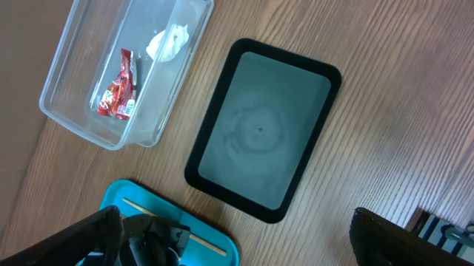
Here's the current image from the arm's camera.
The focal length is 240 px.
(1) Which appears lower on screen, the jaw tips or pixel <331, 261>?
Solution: Pixel <331, 261>.
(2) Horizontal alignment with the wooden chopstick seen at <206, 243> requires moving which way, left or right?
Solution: Left.
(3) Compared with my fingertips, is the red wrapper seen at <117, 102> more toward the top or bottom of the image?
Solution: Top.
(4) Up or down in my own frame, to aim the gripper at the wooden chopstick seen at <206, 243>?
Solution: Down.
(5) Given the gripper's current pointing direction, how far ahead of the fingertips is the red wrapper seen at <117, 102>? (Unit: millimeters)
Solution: 365 millimeters.
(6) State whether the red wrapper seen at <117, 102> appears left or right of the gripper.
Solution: Left.
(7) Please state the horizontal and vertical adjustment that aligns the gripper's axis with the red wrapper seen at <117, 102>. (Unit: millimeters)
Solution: Left: 227 millimeters; down: 67 millimeters.
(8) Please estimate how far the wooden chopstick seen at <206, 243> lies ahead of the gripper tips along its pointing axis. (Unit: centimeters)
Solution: 25.3 centimeters.
